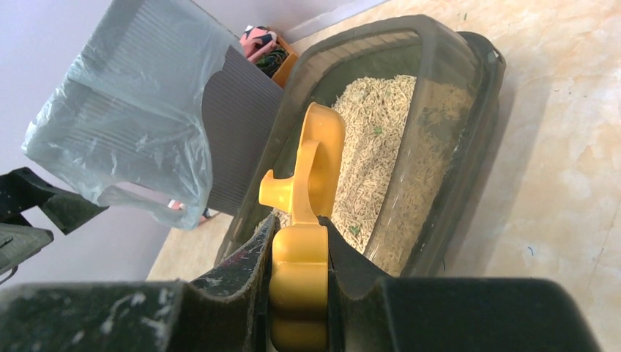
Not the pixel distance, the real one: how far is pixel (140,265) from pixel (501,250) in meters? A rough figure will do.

0.87

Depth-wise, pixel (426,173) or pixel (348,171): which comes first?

pixel (426,173)

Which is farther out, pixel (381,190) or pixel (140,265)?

pixel (140,265)

